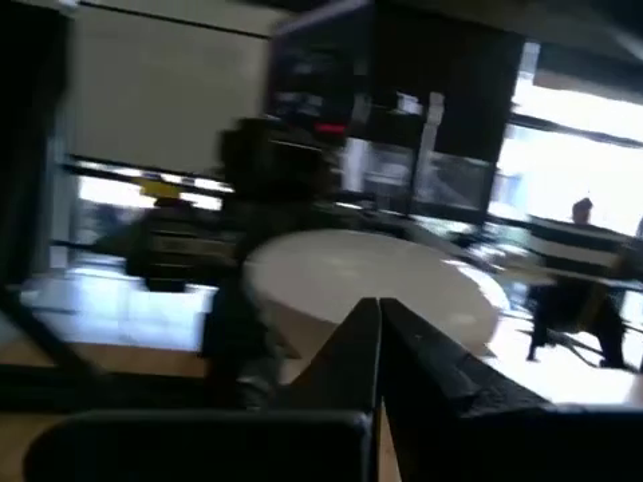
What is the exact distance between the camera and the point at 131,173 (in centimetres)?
266.4

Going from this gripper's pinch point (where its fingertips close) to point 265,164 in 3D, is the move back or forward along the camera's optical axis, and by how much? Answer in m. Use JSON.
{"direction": "forward", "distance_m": 0.189}

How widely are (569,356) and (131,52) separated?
319.7cm

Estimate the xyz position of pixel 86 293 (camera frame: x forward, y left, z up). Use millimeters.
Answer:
(2819, 1498, -338)

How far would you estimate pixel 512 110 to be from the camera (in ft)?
10.632

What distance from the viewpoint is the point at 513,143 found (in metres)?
3.314

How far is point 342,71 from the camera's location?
0.913 meters

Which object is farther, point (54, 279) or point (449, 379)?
point (54, 279)

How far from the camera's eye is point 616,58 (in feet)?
10.338

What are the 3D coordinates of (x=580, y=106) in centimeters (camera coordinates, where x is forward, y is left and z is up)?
(325.7, -201.1, 104.4)

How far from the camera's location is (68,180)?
9.021 feet

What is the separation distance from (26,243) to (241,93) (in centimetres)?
151.9

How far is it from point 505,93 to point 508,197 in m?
0.797

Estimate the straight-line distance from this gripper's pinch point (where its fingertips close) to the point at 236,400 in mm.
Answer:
499

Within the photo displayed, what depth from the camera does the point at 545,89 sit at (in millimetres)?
3217

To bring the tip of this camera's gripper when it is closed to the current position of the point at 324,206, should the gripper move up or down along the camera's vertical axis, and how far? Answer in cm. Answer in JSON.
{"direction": "up", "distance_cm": 4.2}

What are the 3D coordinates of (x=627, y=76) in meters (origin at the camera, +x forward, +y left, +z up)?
(3.183, -2.337, 1.253)

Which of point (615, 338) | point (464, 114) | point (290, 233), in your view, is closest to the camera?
point (290, 233)

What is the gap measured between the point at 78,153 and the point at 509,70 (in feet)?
9.774

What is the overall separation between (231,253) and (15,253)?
109.55 inches

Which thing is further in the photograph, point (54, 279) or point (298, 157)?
point (54, 279)

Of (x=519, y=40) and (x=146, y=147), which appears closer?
(x=146, y=147)

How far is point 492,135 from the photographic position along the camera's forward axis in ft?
10.626

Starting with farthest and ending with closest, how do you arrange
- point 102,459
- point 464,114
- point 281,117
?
1. point 464,114
2. point 281,117
3. point 102,459

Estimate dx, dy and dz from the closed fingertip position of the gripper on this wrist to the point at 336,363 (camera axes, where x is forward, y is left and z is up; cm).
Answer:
(-3.8, 1.3, -0.1)

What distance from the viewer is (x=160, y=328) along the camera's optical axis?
8.095 feet

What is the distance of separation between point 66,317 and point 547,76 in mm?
3600
